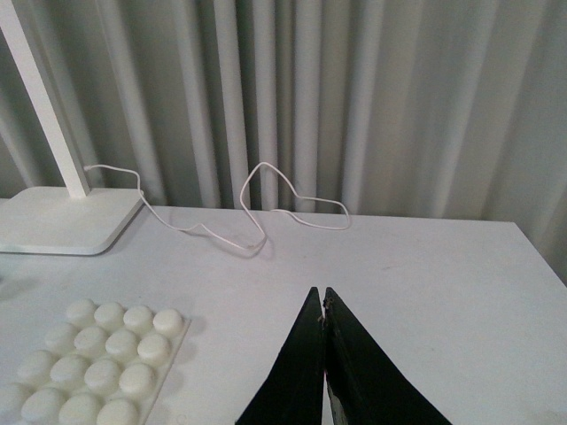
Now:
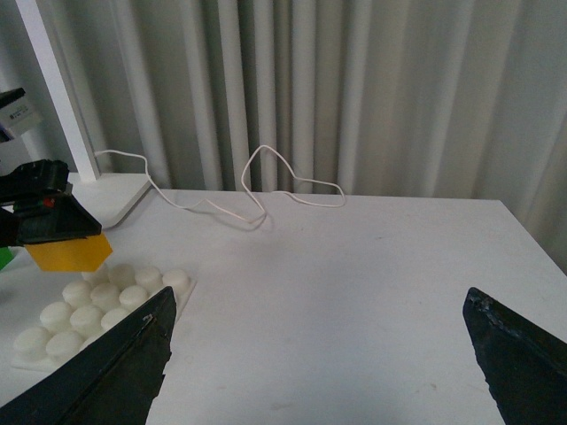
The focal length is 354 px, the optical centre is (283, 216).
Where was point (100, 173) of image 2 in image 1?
[90, 188]
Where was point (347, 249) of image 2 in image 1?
[353, 281]
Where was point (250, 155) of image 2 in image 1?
[249, 171]
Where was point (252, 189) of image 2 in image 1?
[251, 207]
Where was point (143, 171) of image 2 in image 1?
[135, 186]
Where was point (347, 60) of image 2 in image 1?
[355, 73]
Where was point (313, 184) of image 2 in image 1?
[316, 202]
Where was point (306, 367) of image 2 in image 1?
out of view
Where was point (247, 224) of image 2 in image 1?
[246, 250]
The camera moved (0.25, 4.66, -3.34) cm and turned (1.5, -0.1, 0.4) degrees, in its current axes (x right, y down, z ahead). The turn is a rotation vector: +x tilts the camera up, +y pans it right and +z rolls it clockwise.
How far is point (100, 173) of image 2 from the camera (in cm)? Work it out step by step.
Same point in image 1: (90, 188)
Lens distortion: small
Corrected for the turn = (90, 188) rotated by (-1.5, 0.1, -0.4) degrees = (91, 199)
Parallax in y = 199 - 173 = 26 px
Pixels from centre = 199 - 216 = -17 px
Depth = (focal length × move down - pixels from centre × move ahead) / parallax = (354 × 4.66 - (-17) × (-3.34)) / 26 = (1649.64 - 56.78) / 26 = 1592.86 / 26 = 61.3 cm
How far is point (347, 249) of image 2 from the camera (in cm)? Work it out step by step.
Same point in image 1: (353, 281)
Lens distortion: small
Corrected for the turn = (353, 281) rotated by (-1.5, 0.1, -0.4) degrees = (354, 290)
Parallax in y = 290 - 249 = 41 px
Pixels from centre = 290 - 216 = 74 px
Depth = (focal length × move down - pixels from centre × move ahead) / parallax = (354 × 4.66 - 74 × (-3.34)) / 41 = (1649.64 - (-247.16)) / 41 = 1896.8 / 41 = 46.3 cm
